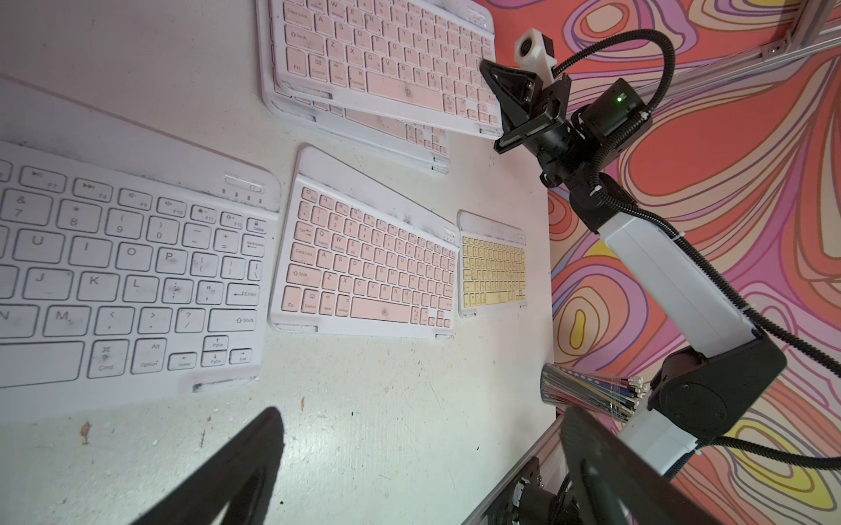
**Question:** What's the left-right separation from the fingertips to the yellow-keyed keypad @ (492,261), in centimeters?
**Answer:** Just about 12.1 cm to the right.

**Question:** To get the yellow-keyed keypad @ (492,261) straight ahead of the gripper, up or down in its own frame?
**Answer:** You'd move down.

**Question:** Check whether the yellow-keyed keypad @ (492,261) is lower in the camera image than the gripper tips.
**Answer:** No.

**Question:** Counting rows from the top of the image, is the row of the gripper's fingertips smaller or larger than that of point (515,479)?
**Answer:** The row number is smaller for the gripper's fingertips.

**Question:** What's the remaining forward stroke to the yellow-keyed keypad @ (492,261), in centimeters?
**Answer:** 38.1 cm forward.

